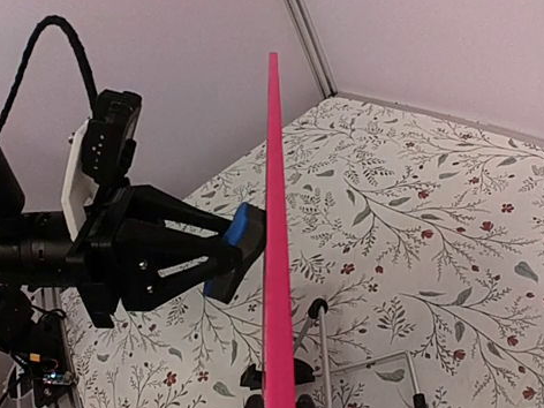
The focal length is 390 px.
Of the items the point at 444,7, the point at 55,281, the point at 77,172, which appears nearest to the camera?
the point at 77,172

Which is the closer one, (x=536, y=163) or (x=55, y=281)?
(x=55, y=281)

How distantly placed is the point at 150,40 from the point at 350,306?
578 mm

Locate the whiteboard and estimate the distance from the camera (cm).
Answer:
[239,251], 25.3 cm

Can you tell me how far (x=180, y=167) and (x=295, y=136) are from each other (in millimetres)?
241

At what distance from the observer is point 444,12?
0.509 meters

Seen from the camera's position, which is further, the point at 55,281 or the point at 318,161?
the point at 318,161

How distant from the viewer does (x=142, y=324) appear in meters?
0.518

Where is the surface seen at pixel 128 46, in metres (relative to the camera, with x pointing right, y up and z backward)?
(-0.263, 0.288, -0.649)

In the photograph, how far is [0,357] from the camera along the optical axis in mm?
581

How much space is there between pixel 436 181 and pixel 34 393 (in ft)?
2.176

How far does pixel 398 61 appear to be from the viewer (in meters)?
0.662

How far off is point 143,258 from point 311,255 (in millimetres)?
293

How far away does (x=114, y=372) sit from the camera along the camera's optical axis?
46.2cm

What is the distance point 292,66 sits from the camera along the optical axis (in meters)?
0.846

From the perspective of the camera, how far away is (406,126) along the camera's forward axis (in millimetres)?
642

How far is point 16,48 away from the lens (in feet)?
1.774

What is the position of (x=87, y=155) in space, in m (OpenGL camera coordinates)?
(-0.107, 0.029, -0.209)
